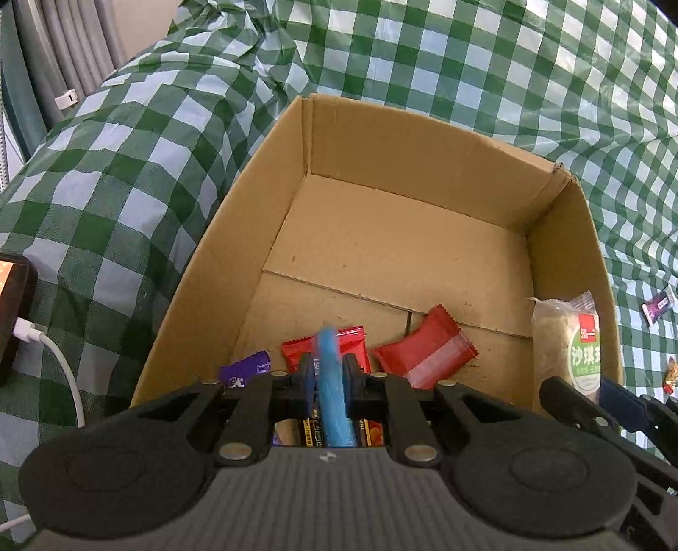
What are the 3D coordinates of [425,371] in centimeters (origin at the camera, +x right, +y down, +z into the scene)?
(7.5, 6.9, 23.4)

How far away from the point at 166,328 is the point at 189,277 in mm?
31

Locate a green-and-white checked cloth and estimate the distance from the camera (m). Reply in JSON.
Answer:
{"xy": [126, 169], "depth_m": 0.190}

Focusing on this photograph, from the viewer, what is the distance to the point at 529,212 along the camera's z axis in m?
0.287

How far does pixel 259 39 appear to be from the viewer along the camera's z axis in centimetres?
30.8

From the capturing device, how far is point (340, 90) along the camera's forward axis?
369mm

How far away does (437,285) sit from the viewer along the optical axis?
0.284 metres

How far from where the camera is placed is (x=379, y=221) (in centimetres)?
31.5

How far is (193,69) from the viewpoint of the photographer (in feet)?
0.819

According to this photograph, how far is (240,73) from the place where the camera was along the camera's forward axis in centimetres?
28.9

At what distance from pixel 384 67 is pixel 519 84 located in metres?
0.189

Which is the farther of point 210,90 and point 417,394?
point 210,90

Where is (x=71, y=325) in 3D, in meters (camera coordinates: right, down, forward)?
(-0.156, 0.026, 0.142)

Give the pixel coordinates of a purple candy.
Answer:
(245, 368)

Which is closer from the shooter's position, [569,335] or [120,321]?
[569,335]

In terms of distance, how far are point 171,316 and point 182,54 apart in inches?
11.80

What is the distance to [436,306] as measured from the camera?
265mm

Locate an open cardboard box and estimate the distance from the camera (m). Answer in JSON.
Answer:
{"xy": [423, 140], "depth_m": 0.267}

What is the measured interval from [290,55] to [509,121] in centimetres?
30.4

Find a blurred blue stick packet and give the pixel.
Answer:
(333, 381)

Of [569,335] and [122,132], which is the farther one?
[122,132]
